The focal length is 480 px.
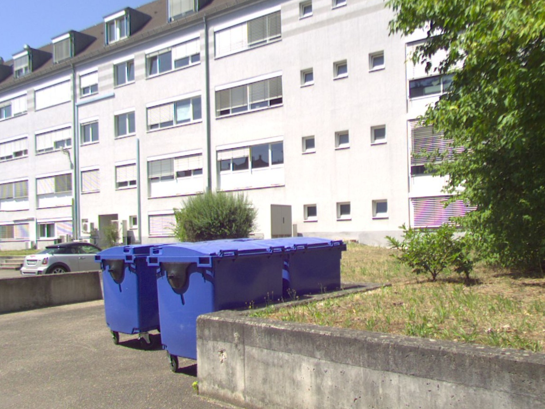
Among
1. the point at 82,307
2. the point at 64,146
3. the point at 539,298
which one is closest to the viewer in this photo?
the point at 539,298

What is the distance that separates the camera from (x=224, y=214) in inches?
727

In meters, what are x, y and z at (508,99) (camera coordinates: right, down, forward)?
(2.46, -1.05, 4.96)

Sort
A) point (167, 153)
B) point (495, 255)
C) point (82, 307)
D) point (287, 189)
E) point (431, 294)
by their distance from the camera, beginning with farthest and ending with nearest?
1. point (167, 153)
2. point (287, 189)
3. point (82, 307)
4. point (495, 255)
5. point (431, 294)

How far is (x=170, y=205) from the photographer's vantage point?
26.8m

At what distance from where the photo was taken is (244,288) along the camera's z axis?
4716 mm

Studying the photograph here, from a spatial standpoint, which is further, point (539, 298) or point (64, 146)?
point (64, 146)

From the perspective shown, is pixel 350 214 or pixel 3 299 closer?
pixel 3 299

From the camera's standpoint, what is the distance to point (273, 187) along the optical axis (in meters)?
23.0

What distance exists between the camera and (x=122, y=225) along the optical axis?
1109 inches

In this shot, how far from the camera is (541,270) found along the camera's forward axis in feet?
24.5

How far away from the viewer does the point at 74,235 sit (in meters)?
31.6

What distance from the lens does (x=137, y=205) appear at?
1115 inches

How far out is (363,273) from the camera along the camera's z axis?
8.43m

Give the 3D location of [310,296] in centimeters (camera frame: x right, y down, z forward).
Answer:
(44, 103, 547)

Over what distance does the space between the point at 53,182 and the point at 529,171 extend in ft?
107

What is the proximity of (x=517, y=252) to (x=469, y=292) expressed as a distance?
132 inches

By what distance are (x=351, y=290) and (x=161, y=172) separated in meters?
22.7

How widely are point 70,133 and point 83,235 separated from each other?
6939 millimetres

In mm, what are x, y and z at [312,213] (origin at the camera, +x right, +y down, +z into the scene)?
(1871, 414, 21830)

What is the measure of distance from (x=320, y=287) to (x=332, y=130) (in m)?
16.1

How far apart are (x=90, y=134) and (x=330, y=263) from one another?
2858cm

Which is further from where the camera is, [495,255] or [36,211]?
[36,211]
